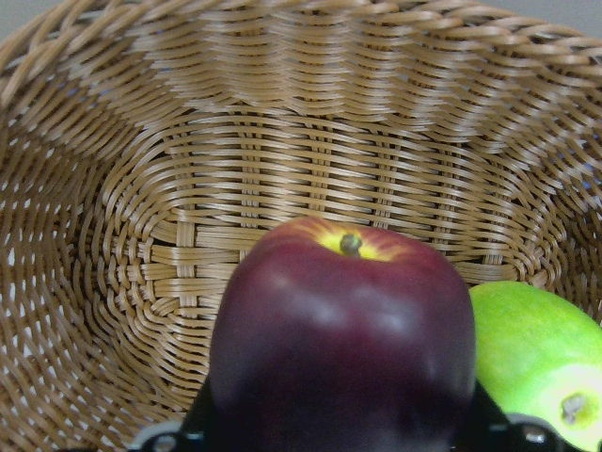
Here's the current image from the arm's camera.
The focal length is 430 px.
Where in the image can you see a maroon apple?
column 343, row 348
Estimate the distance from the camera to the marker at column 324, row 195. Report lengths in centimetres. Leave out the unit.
Marker not found.
